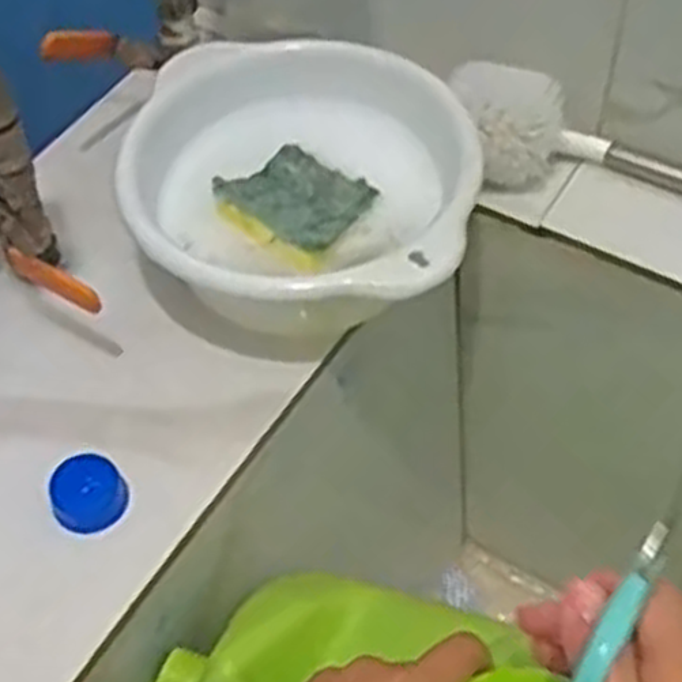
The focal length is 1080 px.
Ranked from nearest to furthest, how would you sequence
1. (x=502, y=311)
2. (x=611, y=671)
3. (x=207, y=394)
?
(x=611, y=671) < (x=207, y=394) < (x=502, y=311)

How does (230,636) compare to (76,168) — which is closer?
(230,636)

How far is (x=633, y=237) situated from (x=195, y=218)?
10.58 inches

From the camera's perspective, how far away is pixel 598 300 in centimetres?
70.1

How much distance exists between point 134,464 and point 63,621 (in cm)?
9.2

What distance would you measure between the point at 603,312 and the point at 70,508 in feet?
1.19

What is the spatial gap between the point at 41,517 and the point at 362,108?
12.34 inches

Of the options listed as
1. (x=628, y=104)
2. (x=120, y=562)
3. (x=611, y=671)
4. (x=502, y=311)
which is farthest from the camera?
(x=502, y=311)

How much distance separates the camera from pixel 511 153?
665 millimetres

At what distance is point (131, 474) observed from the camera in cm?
57.3

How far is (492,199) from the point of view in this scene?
685 millimetres

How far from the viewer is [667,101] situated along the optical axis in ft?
2.19

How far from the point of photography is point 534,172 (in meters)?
0.67

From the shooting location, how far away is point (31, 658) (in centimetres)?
51.4

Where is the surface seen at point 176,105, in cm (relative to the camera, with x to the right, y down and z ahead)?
(-10.0, -14.2, 65.4)

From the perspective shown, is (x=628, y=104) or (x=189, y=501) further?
(x=628, y=104)

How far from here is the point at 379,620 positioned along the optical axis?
56.2 cm

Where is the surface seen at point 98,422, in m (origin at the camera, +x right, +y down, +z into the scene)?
(-0.137, 0.046, 0.602)

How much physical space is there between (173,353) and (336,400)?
10.4 centimetres

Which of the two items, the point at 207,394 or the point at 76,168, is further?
the point at 76,168

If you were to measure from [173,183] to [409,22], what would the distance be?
0.20 meters

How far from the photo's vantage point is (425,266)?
0.56m

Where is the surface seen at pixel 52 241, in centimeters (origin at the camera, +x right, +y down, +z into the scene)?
(-17.5, -6.0, 65.1)
